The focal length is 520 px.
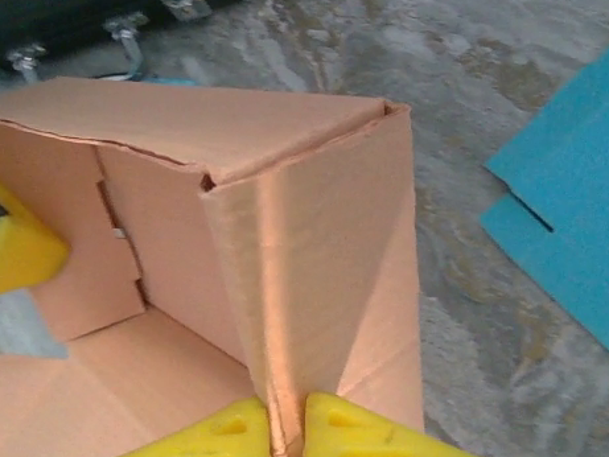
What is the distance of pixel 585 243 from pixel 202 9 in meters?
0.295

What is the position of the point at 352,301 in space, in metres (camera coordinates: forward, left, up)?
(0.103, -0.009, -0.015)

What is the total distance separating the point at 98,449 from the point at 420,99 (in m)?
0.266

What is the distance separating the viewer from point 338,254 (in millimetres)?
96

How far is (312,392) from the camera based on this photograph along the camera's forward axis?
9.2 cm

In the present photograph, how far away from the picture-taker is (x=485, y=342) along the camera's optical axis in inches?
11.55

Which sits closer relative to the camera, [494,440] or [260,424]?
[260,424]

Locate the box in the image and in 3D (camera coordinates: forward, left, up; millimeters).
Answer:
(307, 229), at (87, 0, 0)

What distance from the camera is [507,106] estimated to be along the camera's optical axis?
1.032 ft

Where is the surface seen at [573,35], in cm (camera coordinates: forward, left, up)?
(31.2, -16.0, 11.5)

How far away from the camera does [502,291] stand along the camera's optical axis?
0.296 metres

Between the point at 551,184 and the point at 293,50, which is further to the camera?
the point at 293,50

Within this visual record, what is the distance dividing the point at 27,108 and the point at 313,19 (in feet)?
0.842

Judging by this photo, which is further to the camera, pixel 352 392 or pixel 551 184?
pixel 551 184

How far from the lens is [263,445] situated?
7.3 centimetres

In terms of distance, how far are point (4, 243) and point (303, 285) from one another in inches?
5.01

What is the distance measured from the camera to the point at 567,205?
28.2 cm

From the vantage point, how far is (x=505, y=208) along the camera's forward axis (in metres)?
0.301
